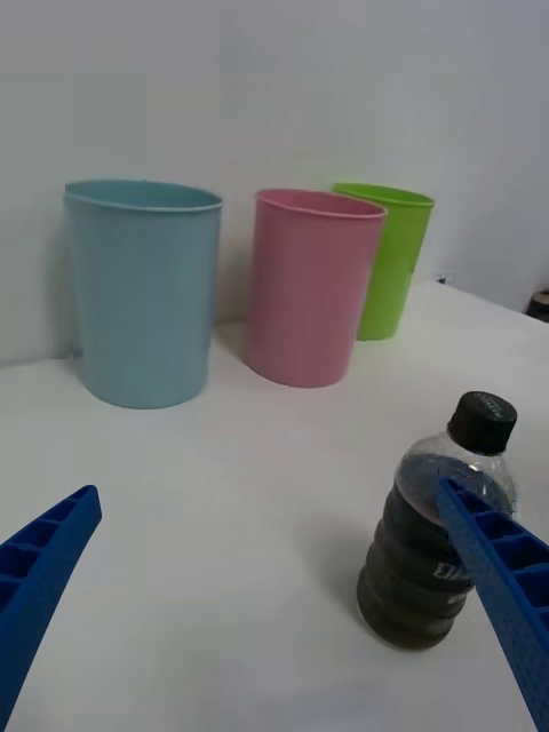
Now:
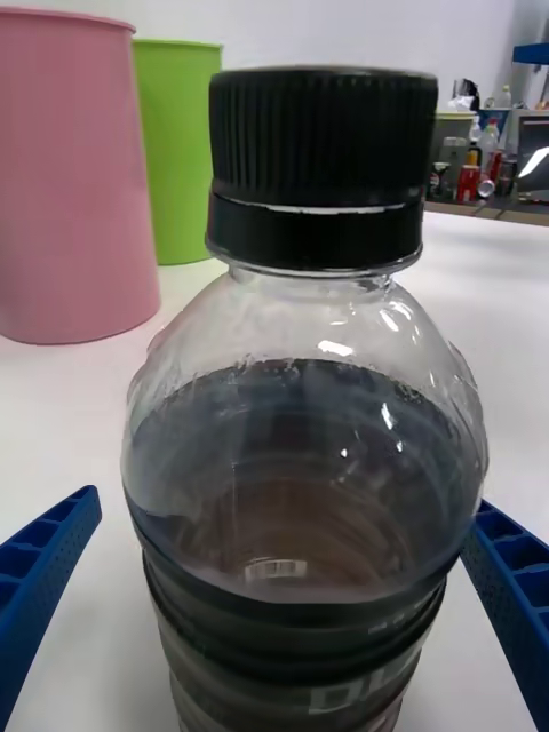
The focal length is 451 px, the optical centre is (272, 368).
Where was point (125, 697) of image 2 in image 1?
[331, 575]
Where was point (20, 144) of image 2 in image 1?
[309, 275]
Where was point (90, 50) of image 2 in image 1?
[364, 233]
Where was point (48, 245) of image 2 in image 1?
[302, 328]
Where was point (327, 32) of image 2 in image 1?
[523, 160]
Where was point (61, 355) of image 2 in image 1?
[285, 391]
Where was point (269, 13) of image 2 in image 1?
[475, 149]
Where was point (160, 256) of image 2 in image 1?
hidden
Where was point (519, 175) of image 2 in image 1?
out of view
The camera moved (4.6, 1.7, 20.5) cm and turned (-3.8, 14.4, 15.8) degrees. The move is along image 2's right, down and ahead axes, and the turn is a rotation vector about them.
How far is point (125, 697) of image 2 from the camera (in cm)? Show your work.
In image 1: (331, 575)
Lens distortion: small
Without the rotation = (331, 575) rotated by (3.8, -14.4, -15.8) degrees = (266, 530)
Disparity in y = 530 - 697 = -167 px
Pixels from centre = 530 - 368 = 162 px
Depth = (focal length · move down - pixels from centre · move ahead) / disparity = (451 · 1.7 - 162 · 20.5) / (-167) = (766.7 - 3321) / (-167) = -2554.3 / (-167) = 15.3 cm
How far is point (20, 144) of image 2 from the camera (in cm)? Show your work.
In image 1: (309, 275)
Lens distortion: small
Without the rotation = (309, 275) rotated by (3.8, -14.4, -15.8) degrees = (164, 251)
Disparity in x = 164 - 20 = 144 px
Pixels from centre = 164 - 272 = -108 px
Depth = (focal length · move right - pixels from centre · move ahead) / disparity = (451 · 4.6 - (-108) · 20.5) / 144 = (2074.6 - (-2214)) / 144 = 4288.6 / 144 = 29.8 cm
